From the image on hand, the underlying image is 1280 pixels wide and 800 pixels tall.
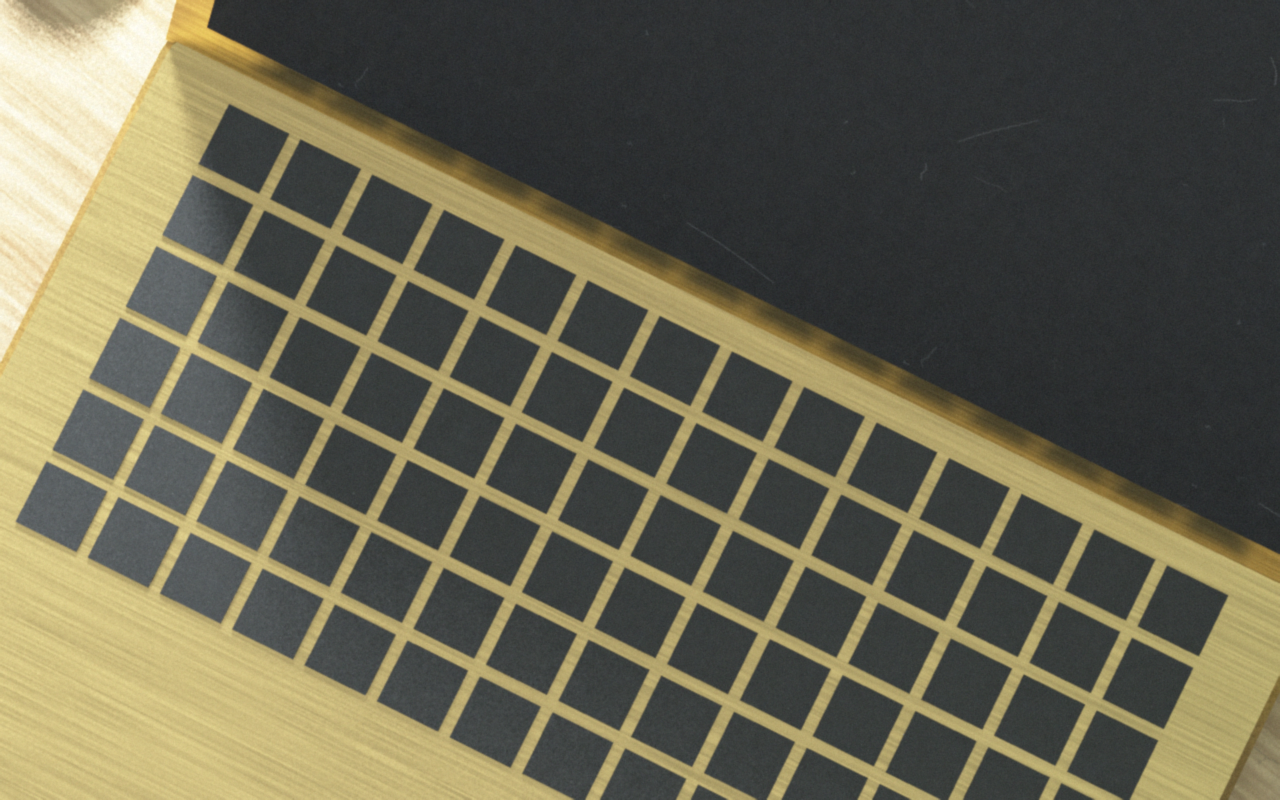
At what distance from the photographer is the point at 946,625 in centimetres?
118.2

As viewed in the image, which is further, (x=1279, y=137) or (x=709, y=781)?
(x=709, y=781)

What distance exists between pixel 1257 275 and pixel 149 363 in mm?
263

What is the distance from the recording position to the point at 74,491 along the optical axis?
3.884ft

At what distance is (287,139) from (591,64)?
8.7cm

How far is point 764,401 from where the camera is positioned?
1.187 metres

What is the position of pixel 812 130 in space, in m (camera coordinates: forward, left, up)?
(1.136, -0.039, 0.061)

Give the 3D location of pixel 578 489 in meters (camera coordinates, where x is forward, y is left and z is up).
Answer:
(1.184, 0.014, -0.021)

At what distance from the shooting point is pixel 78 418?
1.186 meters

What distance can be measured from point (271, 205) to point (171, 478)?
6.9cm

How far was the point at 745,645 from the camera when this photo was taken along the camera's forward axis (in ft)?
3.872

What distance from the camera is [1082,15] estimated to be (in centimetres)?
108.1

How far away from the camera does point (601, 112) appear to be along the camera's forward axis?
3.800 ft

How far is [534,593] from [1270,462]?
17.4 cm

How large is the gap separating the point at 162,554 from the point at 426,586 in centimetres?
6.2

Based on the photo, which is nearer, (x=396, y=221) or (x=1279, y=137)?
(x=1279, y=137)

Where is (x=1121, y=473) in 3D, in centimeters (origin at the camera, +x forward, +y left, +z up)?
(117.7, -11.3, -1.7)

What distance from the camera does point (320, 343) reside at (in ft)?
3.898

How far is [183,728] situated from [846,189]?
0.201 m

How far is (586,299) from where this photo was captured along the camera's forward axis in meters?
1.189
